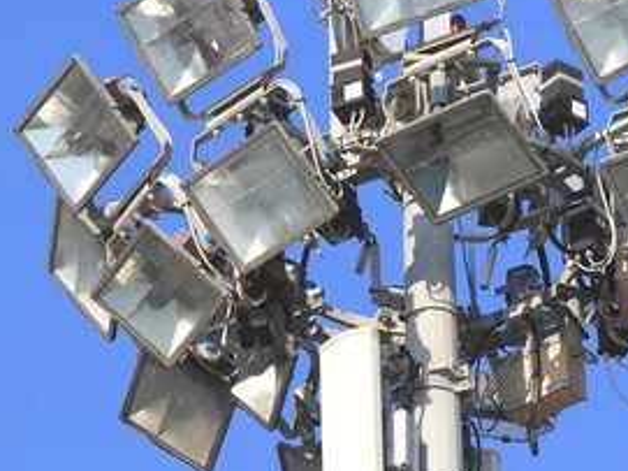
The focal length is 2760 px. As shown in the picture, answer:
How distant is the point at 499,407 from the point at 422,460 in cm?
99

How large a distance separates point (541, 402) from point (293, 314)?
5.71 feet

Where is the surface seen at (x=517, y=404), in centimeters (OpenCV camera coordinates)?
(135, 112, 1824)

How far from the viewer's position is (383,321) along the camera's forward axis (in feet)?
60.4

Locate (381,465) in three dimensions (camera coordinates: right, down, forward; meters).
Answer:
(0.42, 1.42, 17.12)

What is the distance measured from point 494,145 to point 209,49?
6.96ft

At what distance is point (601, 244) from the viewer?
1806 centimetres

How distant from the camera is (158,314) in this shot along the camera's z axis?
18.1m

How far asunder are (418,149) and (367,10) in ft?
3.49

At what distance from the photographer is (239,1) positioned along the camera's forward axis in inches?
705

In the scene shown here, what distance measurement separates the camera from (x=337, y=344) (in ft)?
57.7

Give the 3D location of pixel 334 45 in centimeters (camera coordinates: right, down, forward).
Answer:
(14, -129, 1870)

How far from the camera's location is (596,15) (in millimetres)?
17743

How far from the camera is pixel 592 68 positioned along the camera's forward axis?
57.8 ft

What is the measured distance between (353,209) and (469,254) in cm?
107

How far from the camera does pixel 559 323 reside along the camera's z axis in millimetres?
18333

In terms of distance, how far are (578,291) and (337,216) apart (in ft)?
5.51

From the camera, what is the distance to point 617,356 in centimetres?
1847
